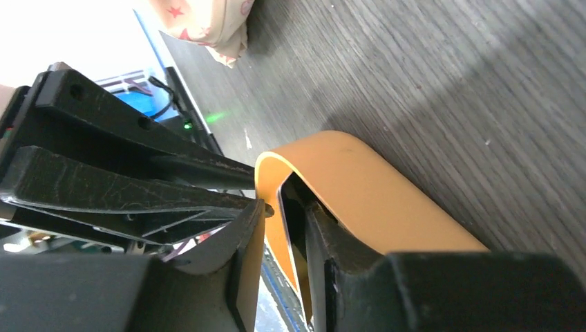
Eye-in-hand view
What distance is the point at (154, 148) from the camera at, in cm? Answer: 15.8
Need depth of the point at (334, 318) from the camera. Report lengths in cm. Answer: 6.4
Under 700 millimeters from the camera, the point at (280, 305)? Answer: Yes.
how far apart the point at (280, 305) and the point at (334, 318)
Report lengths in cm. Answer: 39.2
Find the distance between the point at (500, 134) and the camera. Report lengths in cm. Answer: 9.1
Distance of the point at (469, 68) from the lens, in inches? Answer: 3.6
